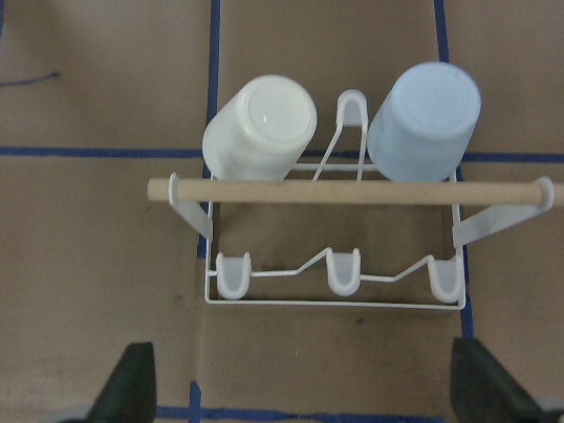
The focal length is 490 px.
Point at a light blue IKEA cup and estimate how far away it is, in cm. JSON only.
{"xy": [421, 123], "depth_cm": 33.4}
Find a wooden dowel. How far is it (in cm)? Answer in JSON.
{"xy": [346, 192], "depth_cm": 28.3}
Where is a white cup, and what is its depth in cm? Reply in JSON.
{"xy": [259, 129], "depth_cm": 31.2}
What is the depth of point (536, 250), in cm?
44.2
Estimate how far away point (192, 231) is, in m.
0.462
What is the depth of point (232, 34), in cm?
51.5
